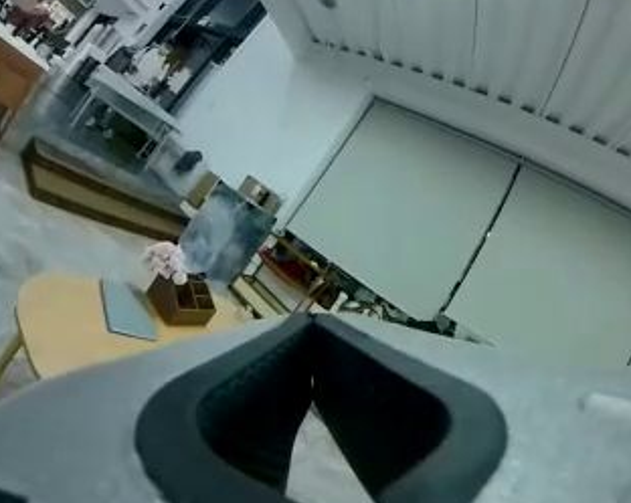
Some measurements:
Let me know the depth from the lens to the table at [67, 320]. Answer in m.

That's 0.65 m.

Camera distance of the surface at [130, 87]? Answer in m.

Roughly 2.66 m.

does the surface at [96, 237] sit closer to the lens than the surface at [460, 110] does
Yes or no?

Yes.

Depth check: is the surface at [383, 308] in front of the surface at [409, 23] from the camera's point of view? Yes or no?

No.

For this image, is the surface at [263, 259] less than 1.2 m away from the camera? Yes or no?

No.

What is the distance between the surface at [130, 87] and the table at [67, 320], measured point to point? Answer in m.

My estimate is 3.12 m.

